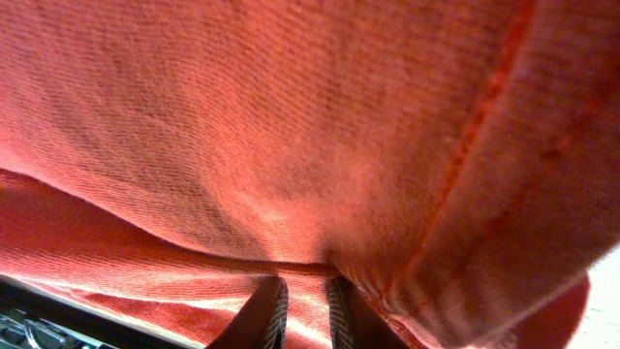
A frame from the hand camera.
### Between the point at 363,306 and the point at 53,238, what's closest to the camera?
The point at 363,306

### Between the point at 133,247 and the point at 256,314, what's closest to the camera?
The point at 256,314

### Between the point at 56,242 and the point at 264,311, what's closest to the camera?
The point at 264,311

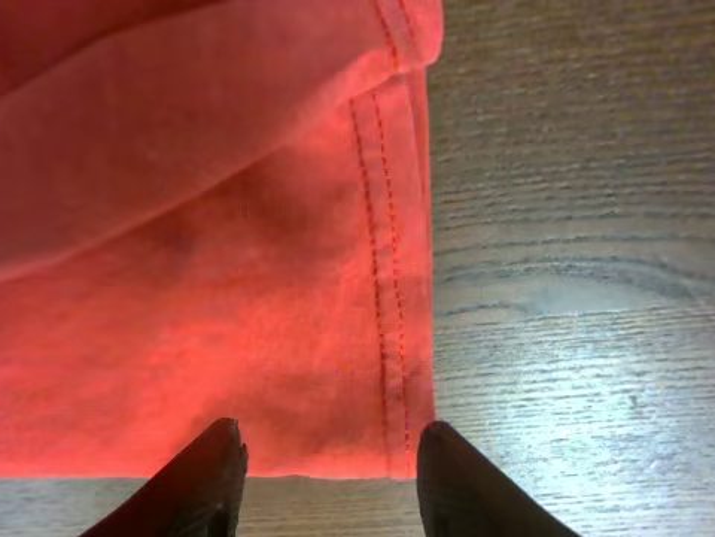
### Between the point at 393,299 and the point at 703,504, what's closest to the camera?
The point at 393,299

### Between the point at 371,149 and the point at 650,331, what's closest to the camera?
The point at 371,149

